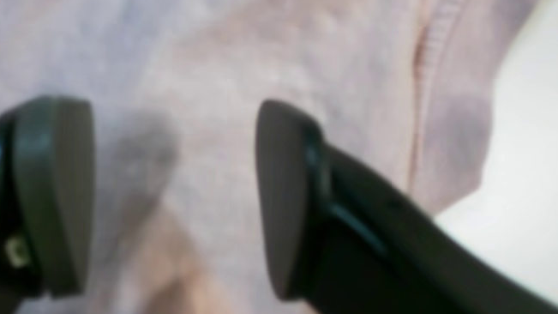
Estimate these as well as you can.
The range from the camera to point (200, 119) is 15.6 cm.
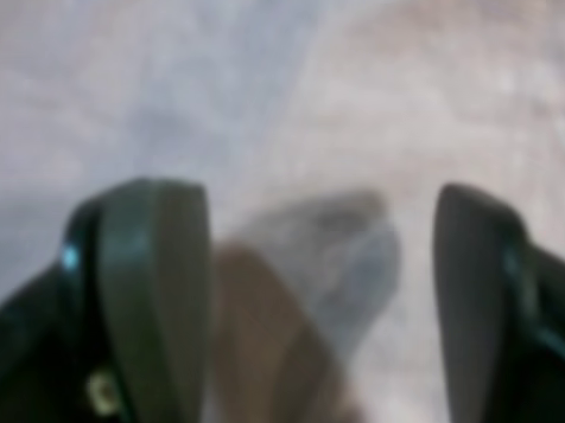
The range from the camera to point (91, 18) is 14.6 cm.
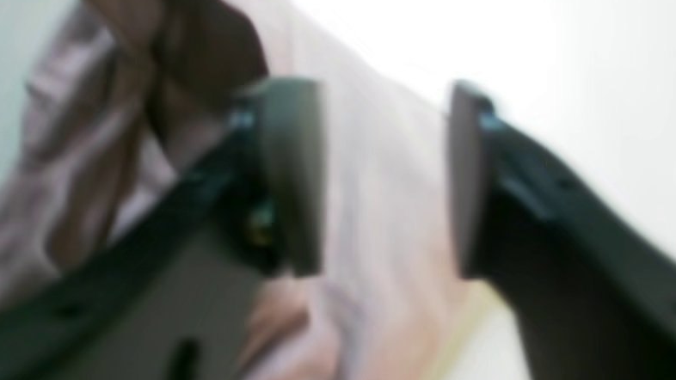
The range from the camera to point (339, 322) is 19.8 cm.
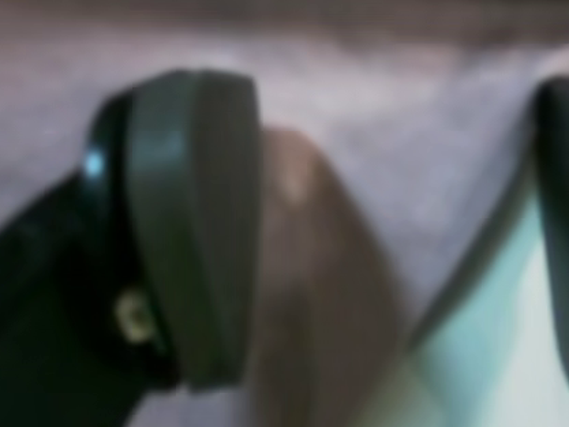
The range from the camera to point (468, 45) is 10.8 cm.
